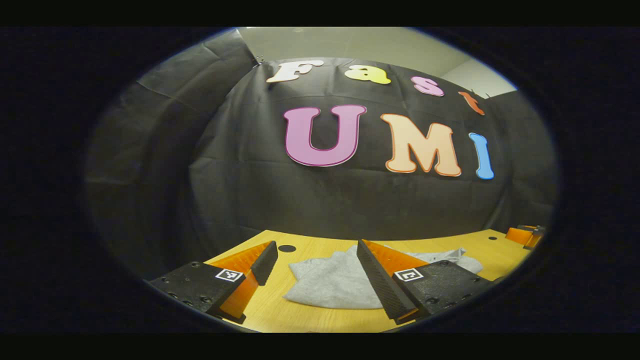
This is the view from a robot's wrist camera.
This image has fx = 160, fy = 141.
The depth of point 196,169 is 54.6 cm.
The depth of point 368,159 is 51.0 cm.
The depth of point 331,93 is 52.5 cm.
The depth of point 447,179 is 46.1 cm.
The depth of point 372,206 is 52.7 cm.
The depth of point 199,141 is 54.4 cm.
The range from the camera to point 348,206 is 53.2 cm.
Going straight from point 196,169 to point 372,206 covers 74.2 cm.
